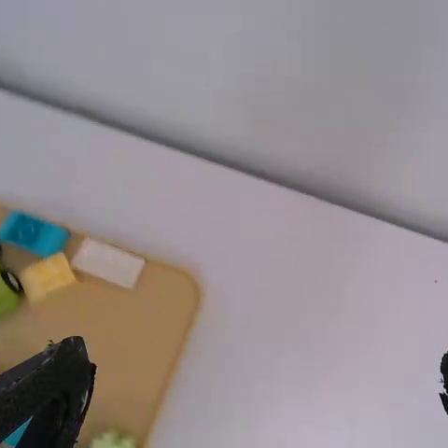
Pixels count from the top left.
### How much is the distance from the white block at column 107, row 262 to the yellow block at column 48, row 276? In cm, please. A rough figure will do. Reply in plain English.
The vector from the white block at column 107, row 262 to the yellow block at column 48, row 276 has a length of 5 centimetres.

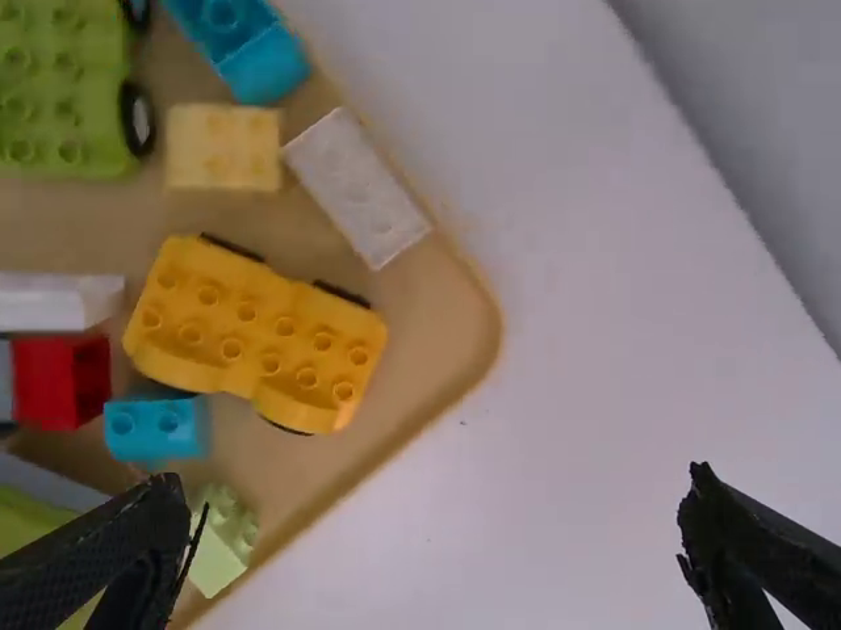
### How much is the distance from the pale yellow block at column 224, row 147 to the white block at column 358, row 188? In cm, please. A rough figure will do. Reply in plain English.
The vector from the pale yellow block at column 224, row 147 to the white block at column 358, row 188 has a length of 6 centimetres.

